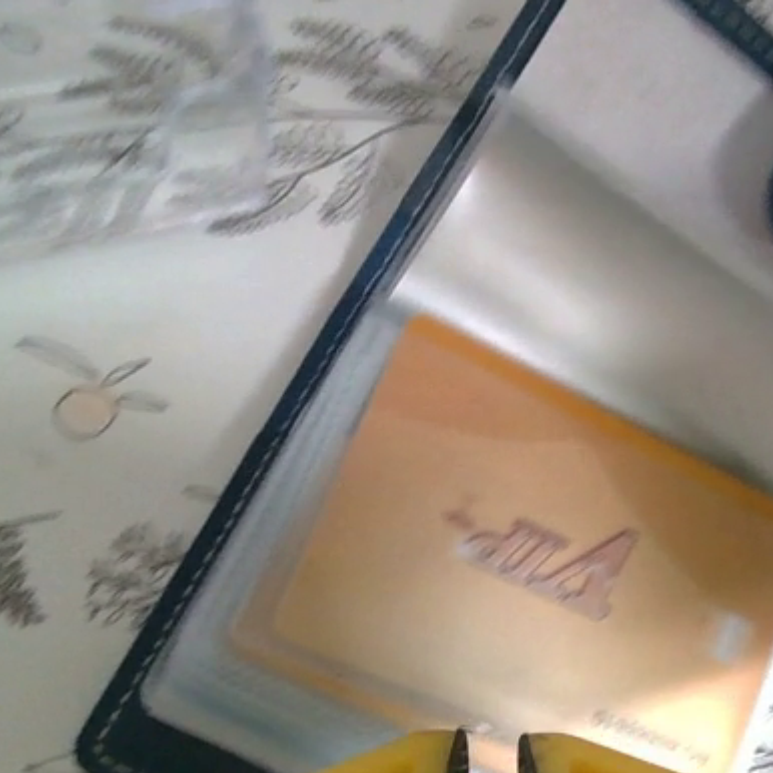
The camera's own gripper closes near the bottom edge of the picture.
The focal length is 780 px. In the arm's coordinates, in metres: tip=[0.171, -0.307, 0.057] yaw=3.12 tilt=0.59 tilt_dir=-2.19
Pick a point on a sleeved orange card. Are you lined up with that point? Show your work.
Sleeved orange card: pixel (513, 581)
Spot straight below the gripper: (421, 705)
Gap right in the image ≈ 0.014 m
Gap up in the image ≈ 0.019 m
Image right, in the arm's axes = (cos(yaw), sin(yaw)) = (cos(3.12), sin(3.12)) = (-1.000, 0.022)
Image up, in the arm's axes = (-sin(yaw), cos(yaw)) = (-0.022, -1.000)
Move = gap right · image right + gap up · image up = 0.014 · (-1.000, 0.022) + 0.019 · (-0.022, -1.000) = (-0.014, -0.019) m
Target = tip + move = (0.171, -0.307) + (-0.014, -0.019) = (0.157, -0.326) m
Length of the move = √((-0.014)² + (-0.019)²) = 0.024 m
Lined up (within 0.02 m)? 0.024 ≥ 0.02, so no
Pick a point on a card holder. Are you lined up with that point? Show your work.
Card holder: pixel (633, 261)
Spot straight below the gripper: (421, 705)
Gap right in the image ≈ 0.033 m
Gap up in the image ≈ 0.072 m
Image right, in the arm's axes = (cos(yaw), sin(yaw)) = (cos(3.12), sin(3.12)) = (-1.000, 0.022)
Image up, in the arm's axes = (-sin(yaw), cos(yaw)) = (-0.022, -1.000)
Move = gap right · image right + gap up · image up = 0.033 · (-1.000, 0.022) + 0.072 · (-0.022, -1.000) = (-0.035, -0.071) m
Target = tip + move = (0.171, -0.307) + (-0.035, -0.071) = (0.136, -0.378) m
Length of the move = √((-0.035)² + (-0.071)²) = 0.079 m
Lined up (within 0.02 m)? 0.079 ≥ 0.02, so no
